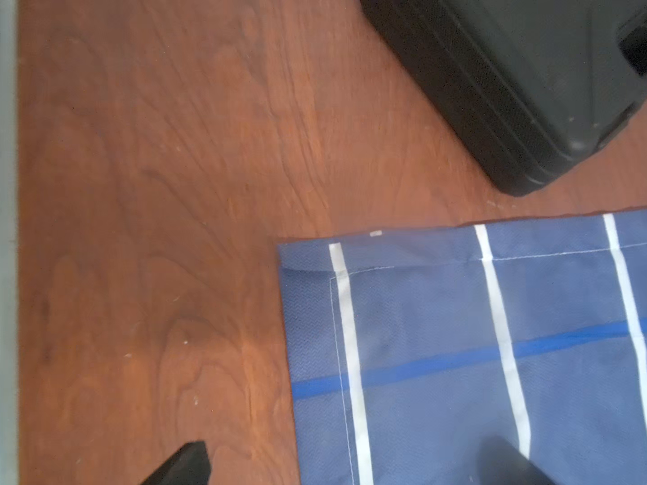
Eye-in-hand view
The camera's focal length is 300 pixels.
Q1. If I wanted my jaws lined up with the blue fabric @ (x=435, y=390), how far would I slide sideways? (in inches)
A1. 2.3 inches to the right.

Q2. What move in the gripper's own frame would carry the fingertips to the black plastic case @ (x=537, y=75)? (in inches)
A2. 4.1 inches to the right; 4.1 inches up; 5.2 inches forward.

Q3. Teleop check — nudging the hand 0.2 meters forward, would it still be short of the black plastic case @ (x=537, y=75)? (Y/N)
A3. N.

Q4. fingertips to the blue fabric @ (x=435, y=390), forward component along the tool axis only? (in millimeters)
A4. 83 millimeters.

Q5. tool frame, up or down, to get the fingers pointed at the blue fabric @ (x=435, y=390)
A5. Down.

